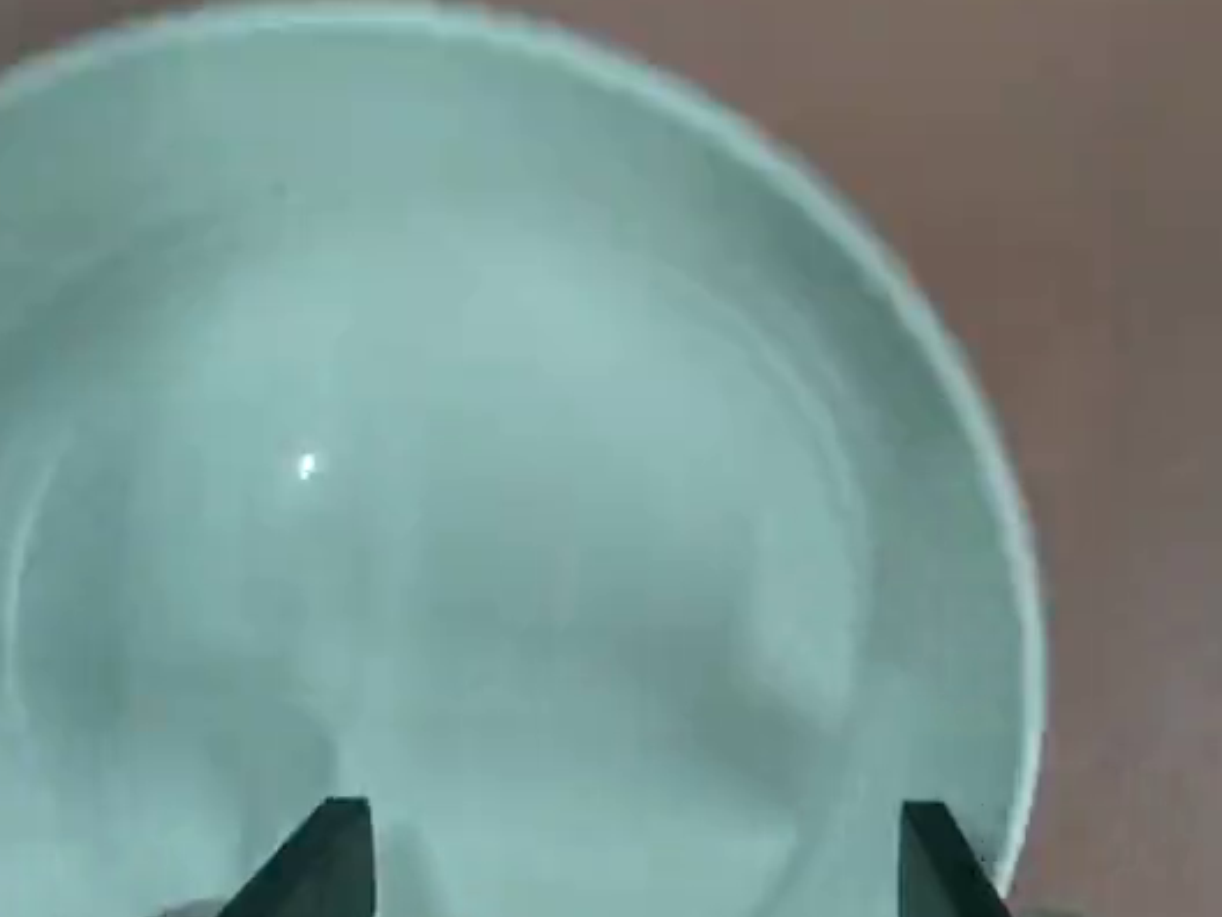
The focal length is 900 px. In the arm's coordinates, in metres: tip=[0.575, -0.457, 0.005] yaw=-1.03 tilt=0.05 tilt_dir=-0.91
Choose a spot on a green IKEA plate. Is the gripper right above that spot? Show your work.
Green IKEA plate: at (457, 441)
Spot straight below the gripper: (642, 788)
Error right in the picture ≈ -0.031 m
Error up in the picture ≈ 0.064 m
Picture right, in the arm's axes = (cos(yaw), sin(yaw)) = (cos(-1.03), sin(-1.03)) = (0.515, -0.857)
Picture up, in the arm's axes = (-sin(yaw), cos(yaw)) = (0.857, 0.515)
Move = error right × picture right + error up × picture up = -0.031 × (0.515, -0.857) + 0.064 × (0.857, 0.515) = (0.039, 0.060) m
Goal = tip + move = (0.575, -0.457) + (0.039, 0.060) = (0.614, -0.397) m
Length of the move = √(0.039² + 0.060²) = 0.072 m
Lined up (within 0.02 m)? 0.072 ≥ 0.02, so no
